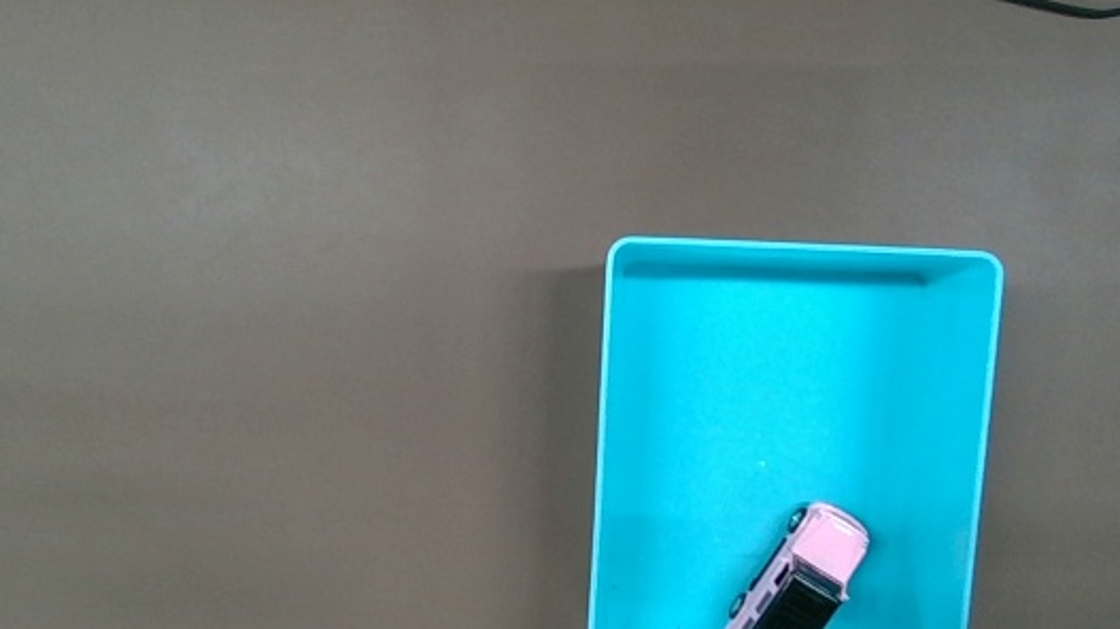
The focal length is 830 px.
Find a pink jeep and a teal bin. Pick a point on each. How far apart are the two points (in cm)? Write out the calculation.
Pink jeep: pixel (795, 593), depth ~ 56.4 cm
Teal bin: pixel (778, 375), depth ~ 60.3 cm
Gap across the image ~ 15.1 cm
Depth gap = 60.3 - 56.4 = 3.9 cm
Distance = sqrt(gap across the image**2 + depth gap**2) = sqrt(15.1**2 + 3.9**2) = 15.6 cm
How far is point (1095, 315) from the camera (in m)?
0.579
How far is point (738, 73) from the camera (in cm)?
58.9
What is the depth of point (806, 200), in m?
0.592
